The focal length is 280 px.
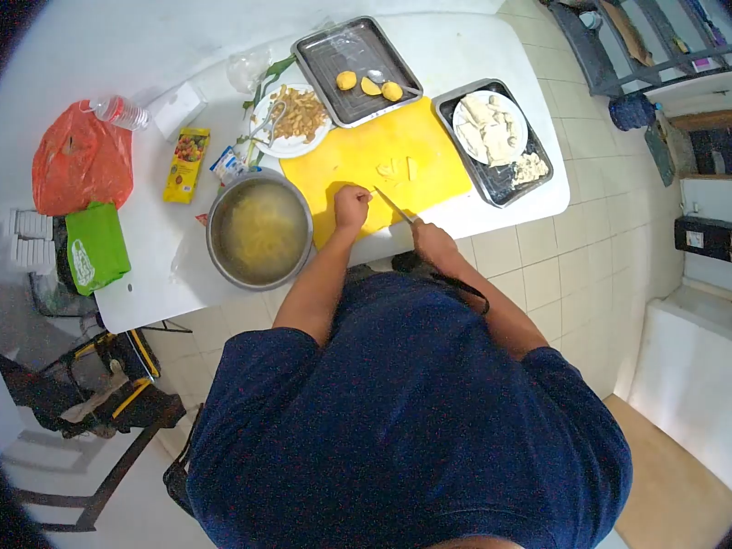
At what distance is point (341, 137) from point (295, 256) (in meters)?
0.327

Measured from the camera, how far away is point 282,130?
0.647 meters

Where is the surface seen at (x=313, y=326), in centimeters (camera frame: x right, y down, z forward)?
(-7.1, 7.0, 37.3)

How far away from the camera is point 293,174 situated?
26.75 inches

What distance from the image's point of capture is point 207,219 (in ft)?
2.085

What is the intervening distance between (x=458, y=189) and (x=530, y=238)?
1.062 m

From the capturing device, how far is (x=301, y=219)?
0.697 metres

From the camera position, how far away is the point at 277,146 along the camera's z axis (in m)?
0.661

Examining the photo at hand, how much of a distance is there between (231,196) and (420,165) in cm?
49.0

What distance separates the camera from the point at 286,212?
684 millimetres

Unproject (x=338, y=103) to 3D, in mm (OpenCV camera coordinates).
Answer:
(-78, -448, 639)

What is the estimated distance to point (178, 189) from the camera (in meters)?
0.651

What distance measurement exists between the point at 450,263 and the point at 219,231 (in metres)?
0.552

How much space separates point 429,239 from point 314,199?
1.034ft

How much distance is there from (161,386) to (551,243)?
2830 mm

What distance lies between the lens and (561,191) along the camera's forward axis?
0.699 meters

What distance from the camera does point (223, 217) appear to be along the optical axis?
0.639 meters

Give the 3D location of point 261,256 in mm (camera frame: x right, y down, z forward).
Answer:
(-270, -45, 687)
